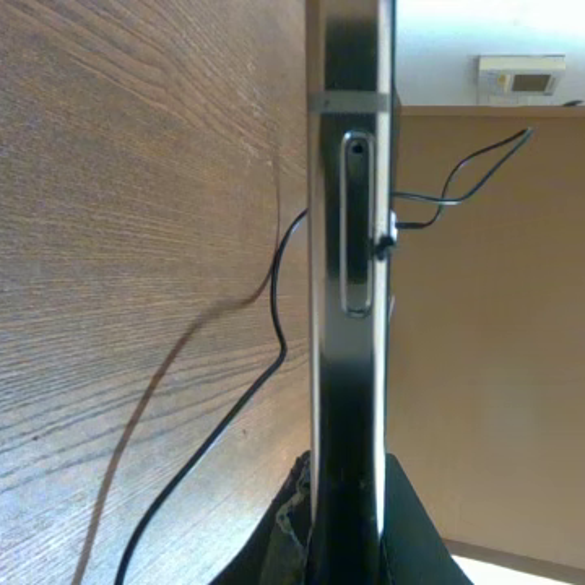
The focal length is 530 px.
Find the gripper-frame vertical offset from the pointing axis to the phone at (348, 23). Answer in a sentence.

To bring the jaws onto the phone vertically in the wrist view, the gripper should travel 0.073 metres up.

